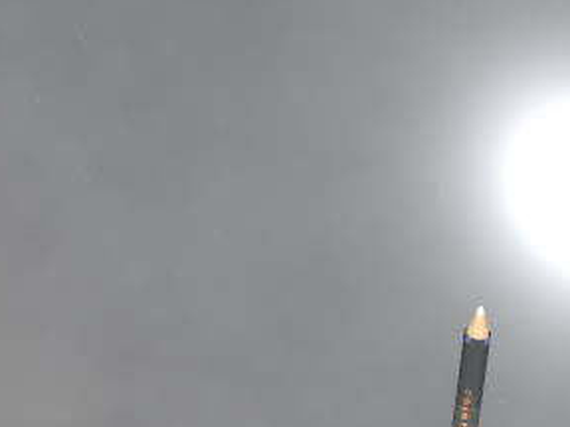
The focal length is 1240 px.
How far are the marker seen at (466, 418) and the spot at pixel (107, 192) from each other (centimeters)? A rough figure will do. Going straight from the marker seen at (466, 418) to the spot at pixel (107, 192) covers 20 cm.
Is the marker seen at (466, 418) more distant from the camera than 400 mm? Yes
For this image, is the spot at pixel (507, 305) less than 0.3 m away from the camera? No
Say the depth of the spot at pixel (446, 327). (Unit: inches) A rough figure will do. In camera coordinates, the spot at pixel (446, 327) has a depth of 23 in.
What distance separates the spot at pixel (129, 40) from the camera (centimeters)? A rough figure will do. Seen from the camera, the spot at pixel (129, 40) lies at a depth of 50 cm.
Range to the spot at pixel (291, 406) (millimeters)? The distance between the lens and the spot at pixel (291, 406) is 589 mm.
